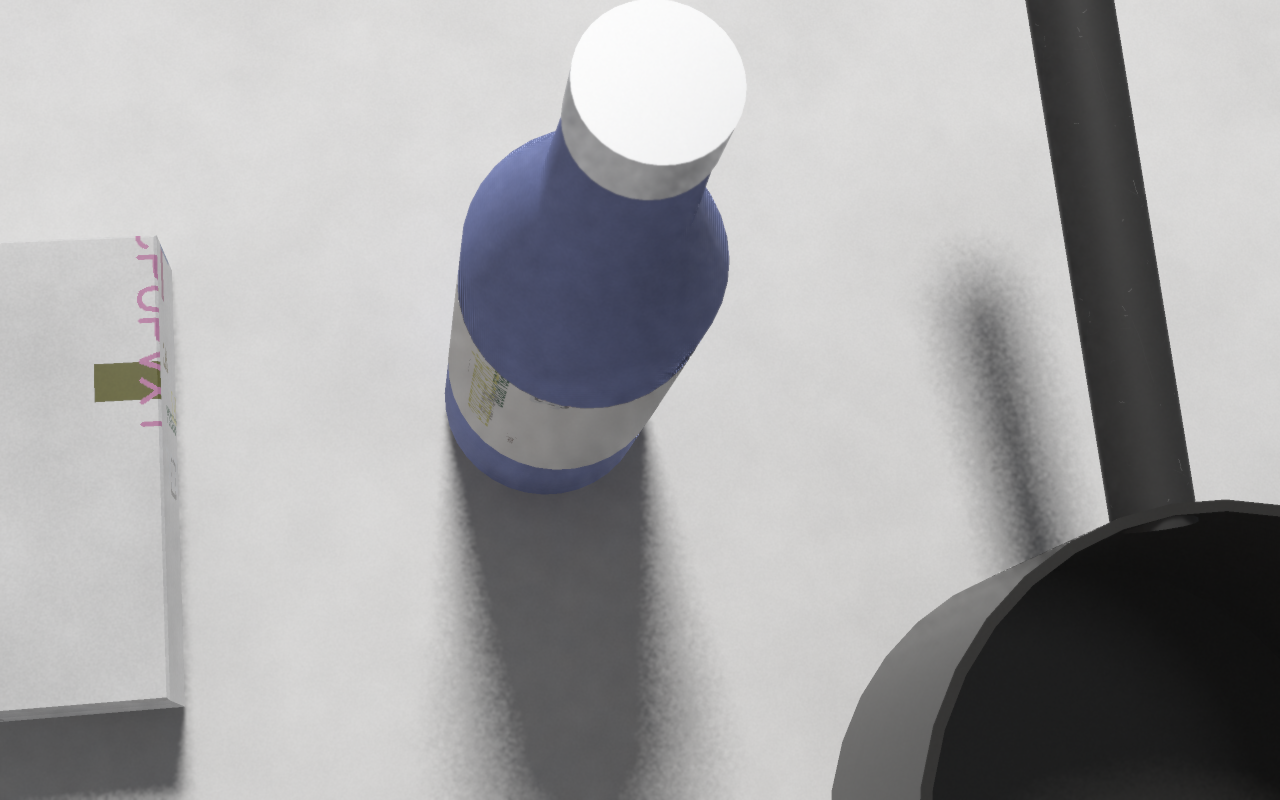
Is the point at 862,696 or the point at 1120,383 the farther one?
the point at 862,696

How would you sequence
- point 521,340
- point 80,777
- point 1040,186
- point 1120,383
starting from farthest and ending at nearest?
point 1040,186, point 80,777, point 1120,383, point 521,340

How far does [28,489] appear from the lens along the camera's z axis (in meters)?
0.45

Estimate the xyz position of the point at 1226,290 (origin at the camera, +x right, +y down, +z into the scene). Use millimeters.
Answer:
(190, -36, 544)

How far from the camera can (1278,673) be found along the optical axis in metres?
0.51

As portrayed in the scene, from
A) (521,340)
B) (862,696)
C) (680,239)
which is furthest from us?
(862,696)

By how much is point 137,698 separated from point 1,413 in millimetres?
85

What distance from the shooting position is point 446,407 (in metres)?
0.49

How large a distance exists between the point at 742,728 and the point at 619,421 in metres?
0.13

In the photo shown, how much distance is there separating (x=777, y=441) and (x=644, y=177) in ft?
0.78

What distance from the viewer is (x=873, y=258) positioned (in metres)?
0.53

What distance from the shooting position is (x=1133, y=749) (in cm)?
50.1

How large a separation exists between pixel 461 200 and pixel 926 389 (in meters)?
0.16

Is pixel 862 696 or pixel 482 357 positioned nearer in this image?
pixel 482 357

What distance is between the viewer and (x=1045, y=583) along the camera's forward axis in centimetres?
50.9

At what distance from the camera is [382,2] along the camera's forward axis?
1.728 feet

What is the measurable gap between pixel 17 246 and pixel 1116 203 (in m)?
0.29

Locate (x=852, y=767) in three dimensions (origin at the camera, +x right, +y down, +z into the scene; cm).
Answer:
(6.0, 10.3, 47.2)

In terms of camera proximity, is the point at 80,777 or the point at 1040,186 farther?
the point at 1040,186

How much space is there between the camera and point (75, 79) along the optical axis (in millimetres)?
507

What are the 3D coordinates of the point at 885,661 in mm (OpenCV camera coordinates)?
(73, 77, 496)

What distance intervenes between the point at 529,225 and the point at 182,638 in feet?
0.66

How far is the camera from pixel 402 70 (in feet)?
1.71
